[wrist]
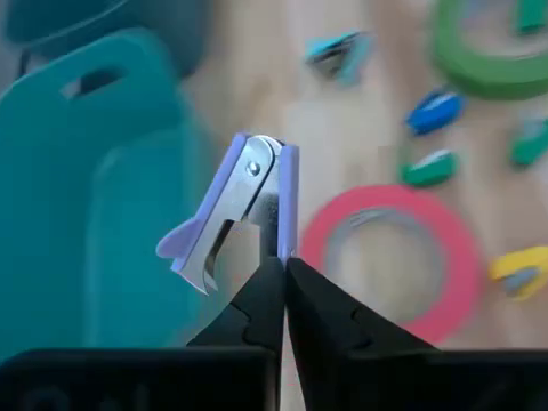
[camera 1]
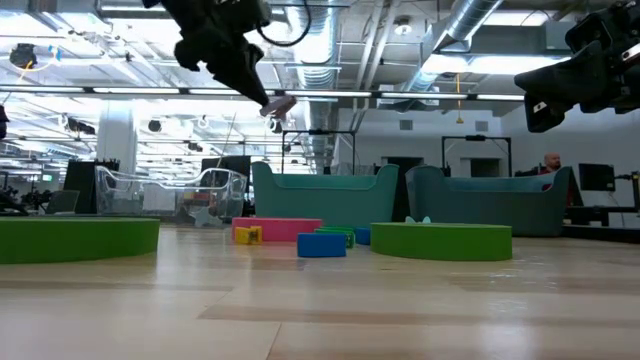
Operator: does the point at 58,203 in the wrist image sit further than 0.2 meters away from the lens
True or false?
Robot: true
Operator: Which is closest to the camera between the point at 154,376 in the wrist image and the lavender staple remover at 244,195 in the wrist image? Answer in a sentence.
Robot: Checking the point at 154,376 in the wrist image against the lavender staple remover at 244,195 in the wrist image, the one with less depth is the point at 154,376 in the wrist image.
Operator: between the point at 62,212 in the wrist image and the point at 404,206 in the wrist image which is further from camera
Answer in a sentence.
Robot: Between the point at 404,206 in the wrist image and the point at 62,212 in the wrist image, the one that lies farther from the camera is the point at 62,212 in the wrist image.
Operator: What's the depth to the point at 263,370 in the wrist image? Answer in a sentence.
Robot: In camera coordinates, the point at 263,370 in the wrist image has a depth of 0.035 meters.
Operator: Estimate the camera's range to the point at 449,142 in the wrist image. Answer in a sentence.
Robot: The point at 449,142 in the wrist image is at a depth of 0.294 meters.
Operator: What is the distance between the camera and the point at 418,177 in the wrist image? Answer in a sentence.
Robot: Relative to the camera, the point at 418,177 in the wrist image sits at a depth of 0.278 meters.
